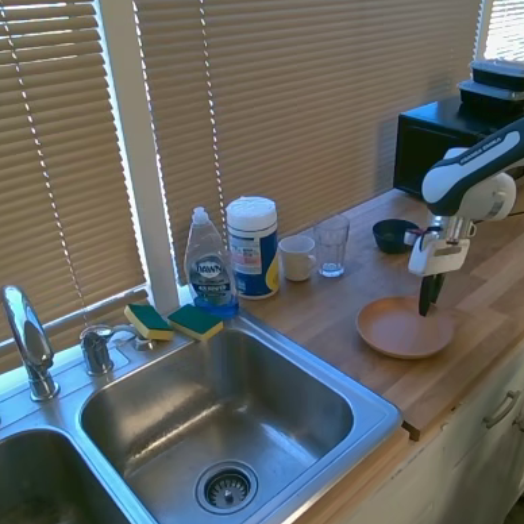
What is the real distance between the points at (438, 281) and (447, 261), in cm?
4.9
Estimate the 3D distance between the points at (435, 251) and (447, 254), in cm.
5.7
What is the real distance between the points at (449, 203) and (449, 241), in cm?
16.6
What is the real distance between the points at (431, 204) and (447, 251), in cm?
18.6
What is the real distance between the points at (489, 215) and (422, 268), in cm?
15.6
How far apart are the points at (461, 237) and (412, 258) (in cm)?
11.3
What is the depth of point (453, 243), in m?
1.09
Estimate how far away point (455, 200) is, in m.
0.93
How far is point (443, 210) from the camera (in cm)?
95.0
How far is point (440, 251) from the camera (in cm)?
108.7
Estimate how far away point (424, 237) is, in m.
1.04
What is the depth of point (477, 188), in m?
0.95
